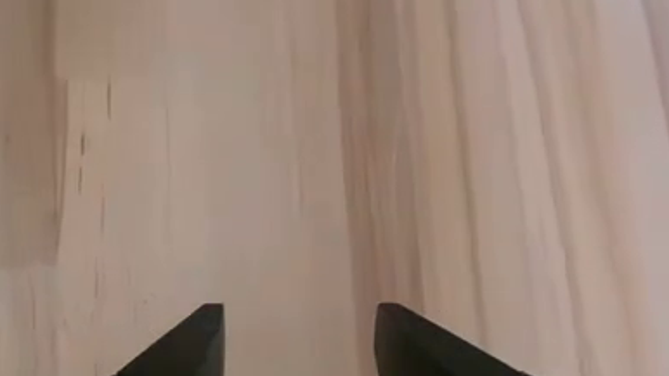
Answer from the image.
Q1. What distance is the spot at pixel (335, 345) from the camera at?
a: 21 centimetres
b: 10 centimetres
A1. a

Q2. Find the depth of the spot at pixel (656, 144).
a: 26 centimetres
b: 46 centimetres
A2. a

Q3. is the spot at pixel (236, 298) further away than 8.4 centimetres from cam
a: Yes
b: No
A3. a

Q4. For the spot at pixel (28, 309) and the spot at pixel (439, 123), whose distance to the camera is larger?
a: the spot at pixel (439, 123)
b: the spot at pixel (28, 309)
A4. a

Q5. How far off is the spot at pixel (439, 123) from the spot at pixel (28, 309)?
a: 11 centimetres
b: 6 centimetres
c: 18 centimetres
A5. c

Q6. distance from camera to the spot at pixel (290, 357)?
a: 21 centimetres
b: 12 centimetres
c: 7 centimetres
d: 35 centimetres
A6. a

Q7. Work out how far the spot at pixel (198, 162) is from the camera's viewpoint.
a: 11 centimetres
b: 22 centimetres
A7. b

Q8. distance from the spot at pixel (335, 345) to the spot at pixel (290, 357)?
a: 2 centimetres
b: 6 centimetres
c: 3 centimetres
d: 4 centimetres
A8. a

